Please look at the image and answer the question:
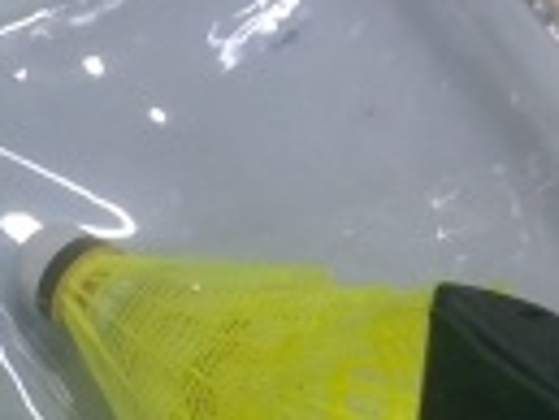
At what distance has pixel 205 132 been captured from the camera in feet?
0.958

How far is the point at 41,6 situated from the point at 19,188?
69 millimetres

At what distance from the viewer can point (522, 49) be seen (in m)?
0.328

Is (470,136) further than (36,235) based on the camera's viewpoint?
Yes

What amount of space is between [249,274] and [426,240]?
8.7 centimetres

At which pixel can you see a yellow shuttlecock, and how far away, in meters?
[257, 400], 0.188 meters

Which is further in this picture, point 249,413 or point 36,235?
point 36,235

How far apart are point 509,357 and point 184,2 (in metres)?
0.243

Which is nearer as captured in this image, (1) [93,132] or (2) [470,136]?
(1) [93,132]

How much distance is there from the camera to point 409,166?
0.976 ft

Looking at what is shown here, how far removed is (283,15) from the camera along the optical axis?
0.319 meters

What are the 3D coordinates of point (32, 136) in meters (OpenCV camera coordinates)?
(-0.075, -0.023, 0.280)

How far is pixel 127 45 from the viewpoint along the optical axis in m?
0.303

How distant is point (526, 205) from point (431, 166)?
29 millimetres

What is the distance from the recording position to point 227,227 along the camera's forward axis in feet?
0.908

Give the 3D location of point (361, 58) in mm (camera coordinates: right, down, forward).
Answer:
(24, -47, 315)

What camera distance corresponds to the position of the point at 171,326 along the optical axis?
0.672 feet

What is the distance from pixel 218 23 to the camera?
0.313 m
